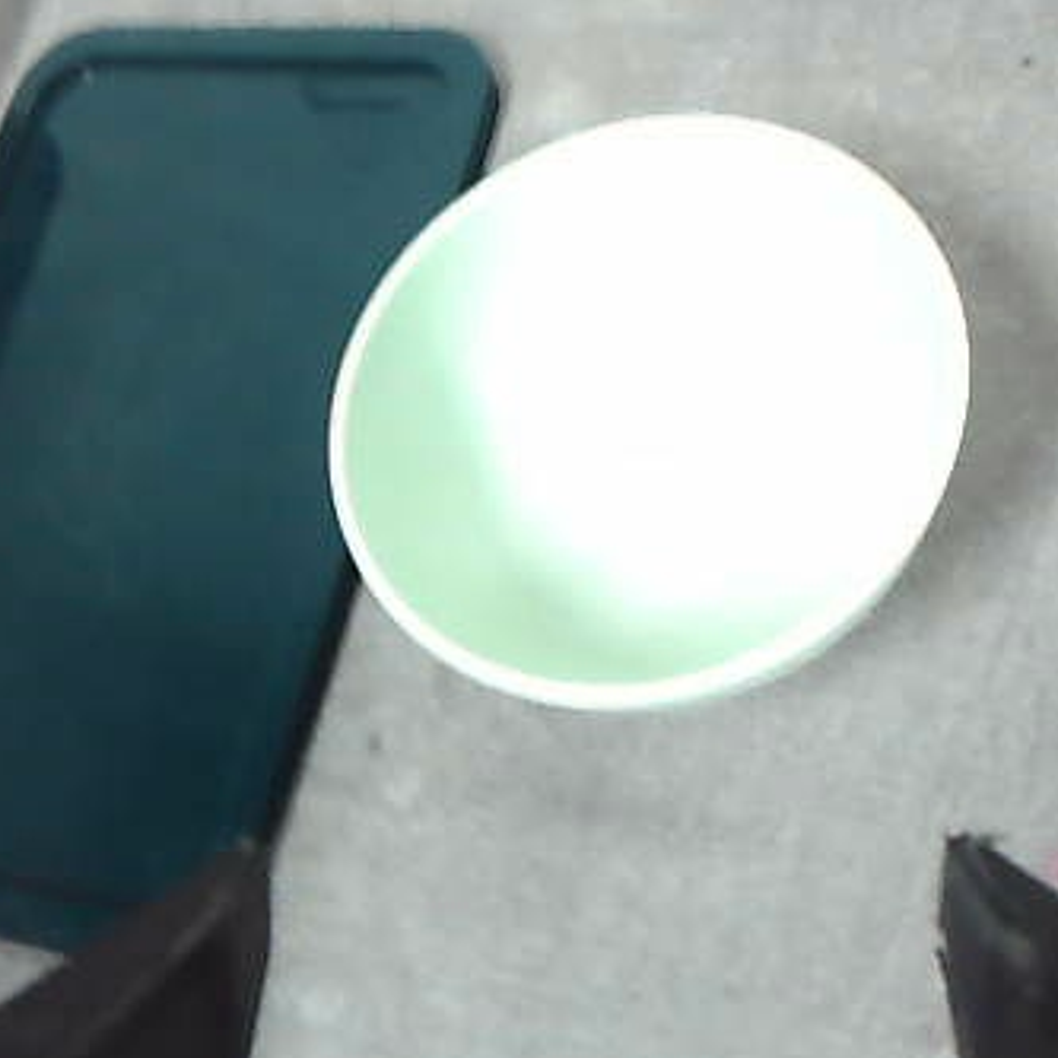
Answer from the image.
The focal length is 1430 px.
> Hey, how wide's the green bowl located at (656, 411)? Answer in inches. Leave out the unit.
5.4
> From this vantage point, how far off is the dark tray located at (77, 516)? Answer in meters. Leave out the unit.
0.388
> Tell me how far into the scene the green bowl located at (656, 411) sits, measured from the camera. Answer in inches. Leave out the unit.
14.3
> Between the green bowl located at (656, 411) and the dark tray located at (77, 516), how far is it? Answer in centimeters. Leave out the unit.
15.9
